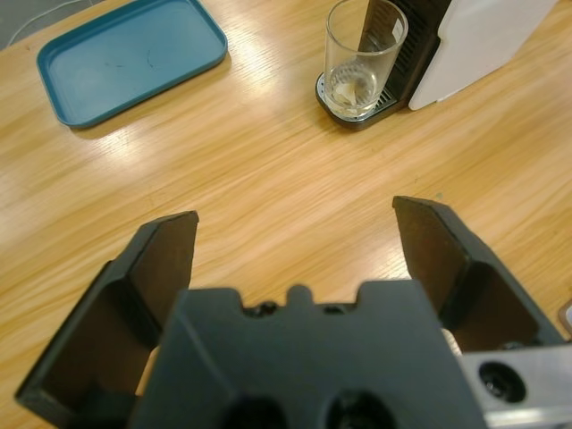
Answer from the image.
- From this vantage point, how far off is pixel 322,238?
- 29.3 centimetres
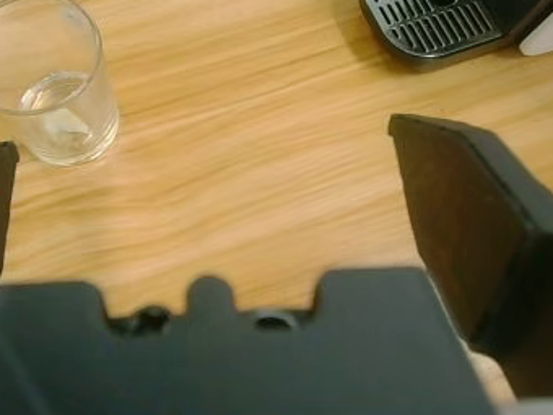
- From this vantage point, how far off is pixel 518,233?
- 8.1 centimetres
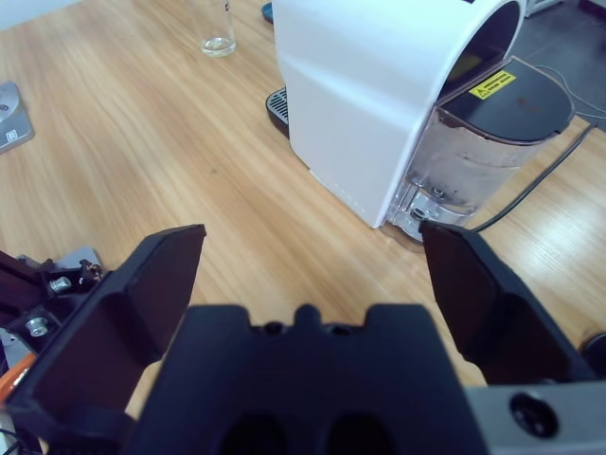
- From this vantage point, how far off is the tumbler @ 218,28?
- 48.7 centimetres
